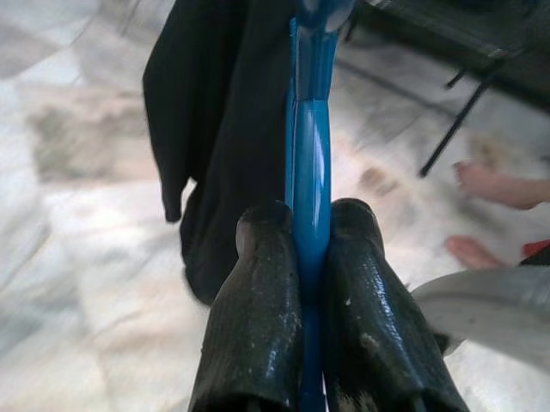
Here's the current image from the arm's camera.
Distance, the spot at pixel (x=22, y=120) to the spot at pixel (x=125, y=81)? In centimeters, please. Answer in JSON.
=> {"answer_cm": 28.3}
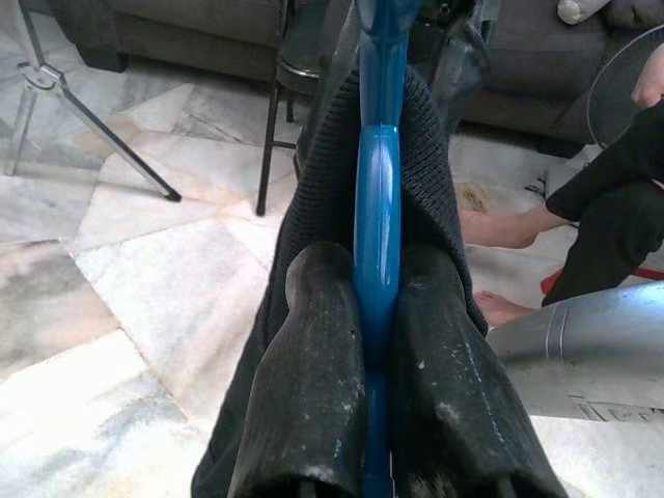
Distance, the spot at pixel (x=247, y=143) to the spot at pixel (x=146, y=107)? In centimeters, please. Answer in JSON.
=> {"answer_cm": 33.8}
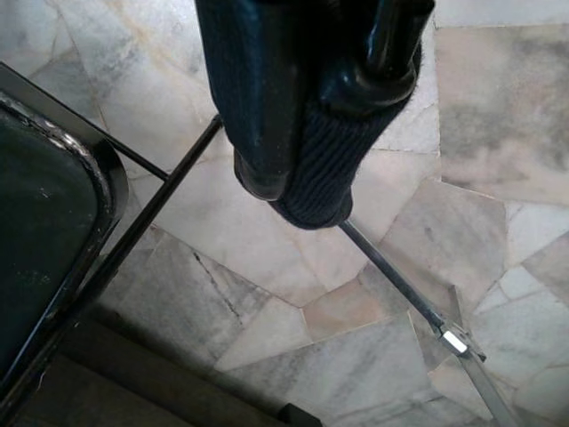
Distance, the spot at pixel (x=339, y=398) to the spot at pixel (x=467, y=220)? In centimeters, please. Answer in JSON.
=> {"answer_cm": 57.5}
